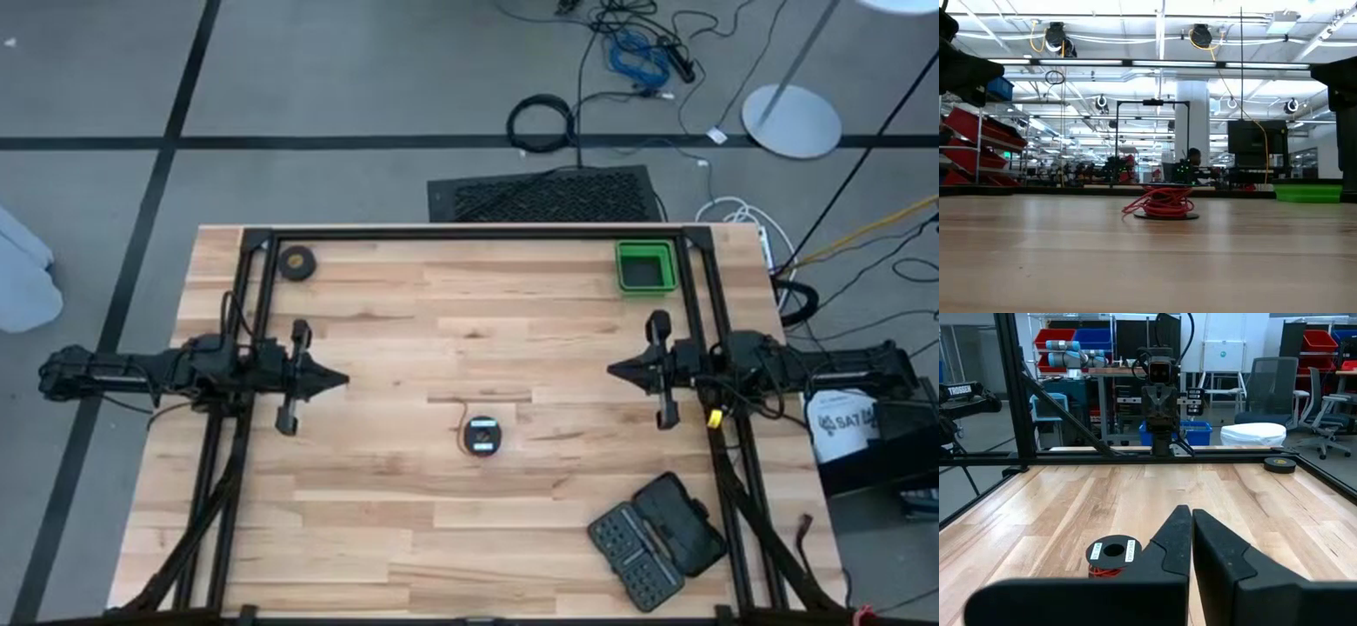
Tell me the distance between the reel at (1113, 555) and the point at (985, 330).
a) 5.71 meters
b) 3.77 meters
a
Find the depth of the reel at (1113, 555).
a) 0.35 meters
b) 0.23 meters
a
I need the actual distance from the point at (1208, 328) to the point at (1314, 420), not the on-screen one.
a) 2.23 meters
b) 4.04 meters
a
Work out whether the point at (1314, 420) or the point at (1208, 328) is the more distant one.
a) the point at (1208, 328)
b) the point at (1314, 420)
a
